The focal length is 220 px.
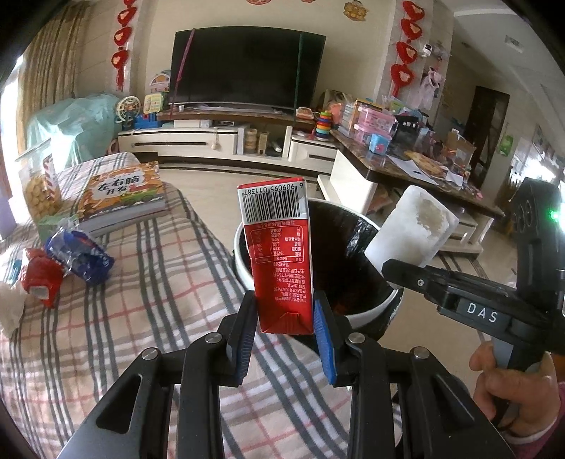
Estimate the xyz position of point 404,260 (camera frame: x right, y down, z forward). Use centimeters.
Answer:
(9.5, 1.5, 15.5)

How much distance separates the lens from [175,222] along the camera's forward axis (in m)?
0.262

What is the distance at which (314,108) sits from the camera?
5.059 feet

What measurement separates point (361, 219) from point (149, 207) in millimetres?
310

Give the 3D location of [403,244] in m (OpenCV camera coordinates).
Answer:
(0.092, 0.002, 0.153)

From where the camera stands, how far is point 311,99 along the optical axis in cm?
138.3

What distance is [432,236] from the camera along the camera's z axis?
0.433 ft

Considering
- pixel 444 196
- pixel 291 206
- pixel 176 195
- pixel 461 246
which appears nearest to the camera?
pixel 291 206

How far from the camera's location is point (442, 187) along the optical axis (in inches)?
32.12

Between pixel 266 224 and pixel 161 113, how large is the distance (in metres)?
1.890

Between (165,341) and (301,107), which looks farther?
(301,107)

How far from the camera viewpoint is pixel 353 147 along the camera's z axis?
37.50 inches

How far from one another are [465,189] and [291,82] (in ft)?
4.584

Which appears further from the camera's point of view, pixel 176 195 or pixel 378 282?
pixel 176 195

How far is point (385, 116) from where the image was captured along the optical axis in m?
0.893

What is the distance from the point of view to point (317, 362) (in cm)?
16.5

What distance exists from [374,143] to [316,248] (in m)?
0.830

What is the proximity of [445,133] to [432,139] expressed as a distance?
913 millimetres

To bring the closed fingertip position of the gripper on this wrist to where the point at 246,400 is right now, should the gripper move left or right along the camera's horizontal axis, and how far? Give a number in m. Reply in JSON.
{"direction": "left", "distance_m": 0.030}

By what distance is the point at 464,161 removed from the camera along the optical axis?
4.081 feet

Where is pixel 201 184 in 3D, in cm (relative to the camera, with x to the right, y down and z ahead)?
(-58.8, -40.2, 140.5)

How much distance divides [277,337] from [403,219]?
14.0 cm

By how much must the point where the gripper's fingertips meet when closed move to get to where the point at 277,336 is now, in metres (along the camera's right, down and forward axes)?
(-0.007, 0.045, 0.042)

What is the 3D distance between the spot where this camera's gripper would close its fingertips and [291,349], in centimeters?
6.8

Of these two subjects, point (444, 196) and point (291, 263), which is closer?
point (291, 263)

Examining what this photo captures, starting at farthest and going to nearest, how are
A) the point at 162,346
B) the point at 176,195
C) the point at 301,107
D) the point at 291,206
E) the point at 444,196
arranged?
the point at 301,107 > the point at 444,196 > the point at 176,195 > the point at 162,346 > the point at 291,206

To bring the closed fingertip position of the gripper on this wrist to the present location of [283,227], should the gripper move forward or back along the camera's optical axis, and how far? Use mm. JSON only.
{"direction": "back", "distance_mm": 29}
